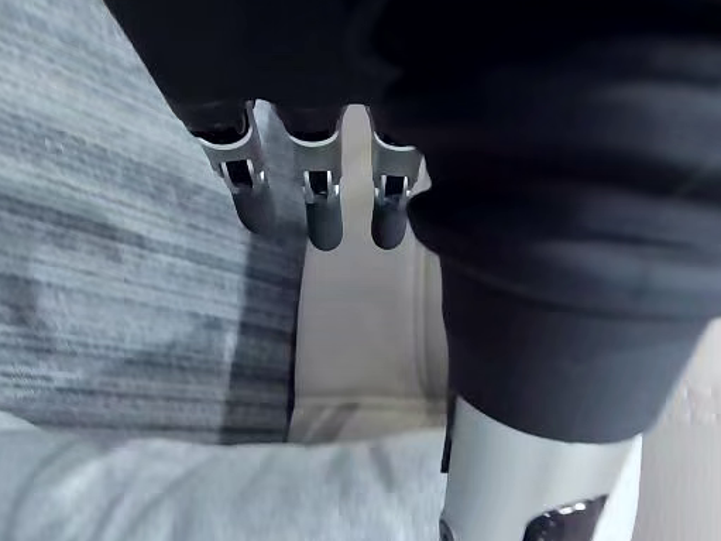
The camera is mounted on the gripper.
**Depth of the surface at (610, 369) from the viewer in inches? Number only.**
2.3

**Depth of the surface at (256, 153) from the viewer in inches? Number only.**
6.0

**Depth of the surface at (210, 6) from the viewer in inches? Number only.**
2.7

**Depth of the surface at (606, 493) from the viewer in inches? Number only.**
2.8

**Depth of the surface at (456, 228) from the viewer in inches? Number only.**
2.5

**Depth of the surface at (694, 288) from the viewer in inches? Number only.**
2.1

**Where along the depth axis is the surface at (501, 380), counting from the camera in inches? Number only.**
2.6

